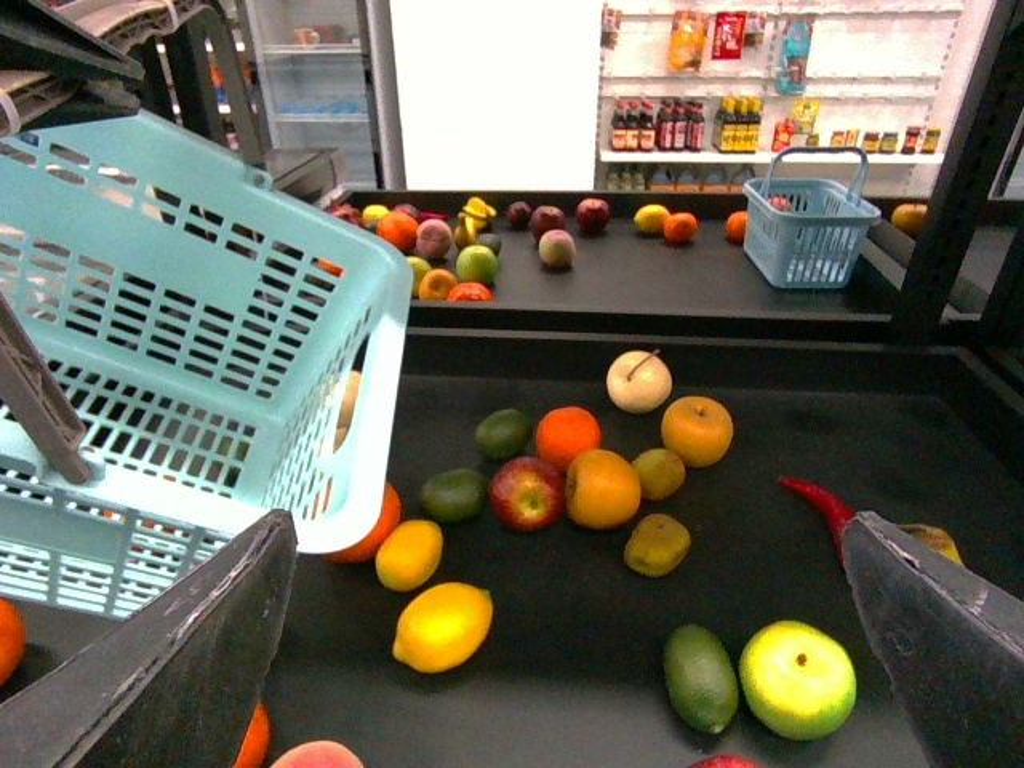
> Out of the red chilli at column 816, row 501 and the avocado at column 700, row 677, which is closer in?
The avocado.
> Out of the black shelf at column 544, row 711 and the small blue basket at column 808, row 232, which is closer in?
The black shelf.
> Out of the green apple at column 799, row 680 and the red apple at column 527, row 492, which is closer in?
The green apple.
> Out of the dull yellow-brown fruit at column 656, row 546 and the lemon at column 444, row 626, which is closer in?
The lemon.
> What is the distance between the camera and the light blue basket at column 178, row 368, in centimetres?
53.8 centimetres.
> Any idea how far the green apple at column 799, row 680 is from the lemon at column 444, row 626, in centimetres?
27.7 centimetres.
